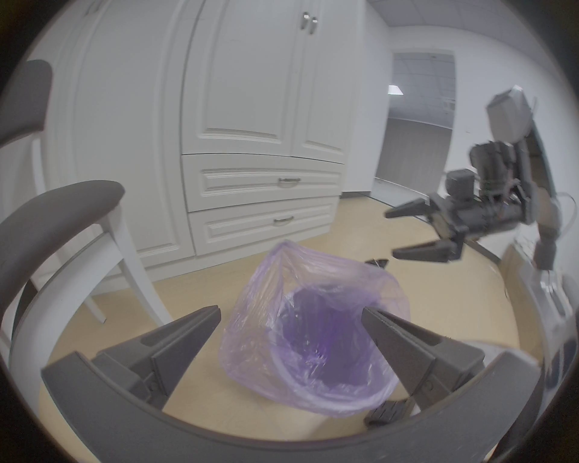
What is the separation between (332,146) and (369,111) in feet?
5.090

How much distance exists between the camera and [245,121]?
0.432 metres

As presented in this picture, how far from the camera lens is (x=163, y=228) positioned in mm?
427

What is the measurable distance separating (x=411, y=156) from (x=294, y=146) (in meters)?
6.591

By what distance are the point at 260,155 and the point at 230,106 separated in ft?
0.632

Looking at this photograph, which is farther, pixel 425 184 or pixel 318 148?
pixel 425 184

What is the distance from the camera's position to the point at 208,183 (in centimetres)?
45.5

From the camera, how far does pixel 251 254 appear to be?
2.373 ft

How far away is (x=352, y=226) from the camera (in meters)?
1.186

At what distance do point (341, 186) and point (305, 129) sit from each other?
40.3 cm

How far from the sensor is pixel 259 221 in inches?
25.77

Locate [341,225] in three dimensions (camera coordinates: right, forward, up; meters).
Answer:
(0.401, 1.170, 0.053)

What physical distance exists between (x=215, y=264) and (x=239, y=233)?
0.176 m

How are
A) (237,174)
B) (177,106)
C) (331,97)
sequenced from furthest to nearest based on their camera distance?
1. (331,97)
2. (237,174)
3. (177,106)

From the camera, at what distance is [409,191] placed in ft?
15.477

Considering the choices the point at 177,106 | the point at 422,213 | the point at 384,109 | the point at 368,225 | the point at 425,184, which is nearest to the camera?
the point at 422,213

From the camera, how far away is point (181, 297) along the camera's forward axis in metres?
0.463

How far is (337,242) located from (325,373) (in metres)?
0.768

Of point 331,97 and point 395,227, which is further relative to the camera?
point 395,227

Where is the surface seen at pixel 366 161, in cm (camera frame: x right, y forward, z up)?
(107.0, 191.4, 98.4)

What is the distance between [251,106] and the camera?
41.6cm

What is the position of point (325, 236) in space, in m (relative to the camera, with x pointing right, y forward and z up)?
(0.232, 0.983, -0.025)

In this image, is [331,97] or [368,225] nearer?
[331,97]
